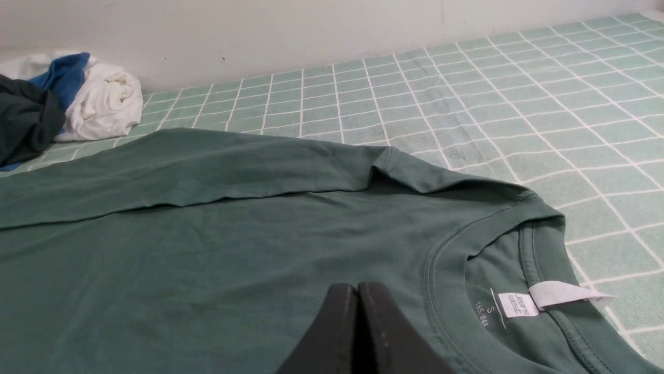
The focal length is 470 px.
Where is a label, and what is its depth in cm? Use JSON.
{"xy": [518, 304], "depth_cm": 29.5}
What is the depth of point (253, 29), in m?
0.746
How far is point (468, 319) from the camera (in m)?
0.295
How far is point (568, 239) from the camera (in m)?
0.347
